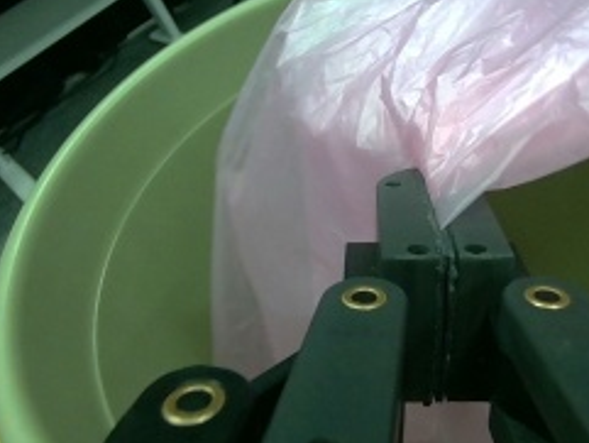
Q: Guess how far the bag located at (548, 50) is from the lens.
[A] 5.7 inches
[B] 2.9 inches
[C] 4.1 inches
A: C
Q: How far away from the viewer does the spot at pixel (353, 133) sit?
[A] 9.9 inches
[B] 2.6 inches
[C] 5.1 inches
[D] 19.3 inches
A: C
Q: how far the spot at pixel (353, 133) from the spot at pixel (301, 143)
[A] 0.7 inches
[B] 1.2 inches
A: A
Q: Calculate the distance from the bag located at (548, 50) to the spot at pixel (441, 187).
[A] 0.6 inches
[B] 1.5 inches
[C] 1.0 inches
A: B
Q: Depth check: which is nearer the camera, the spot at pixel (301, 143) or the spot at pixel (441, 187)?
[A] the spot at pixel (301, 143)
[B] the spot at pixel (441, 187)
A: B
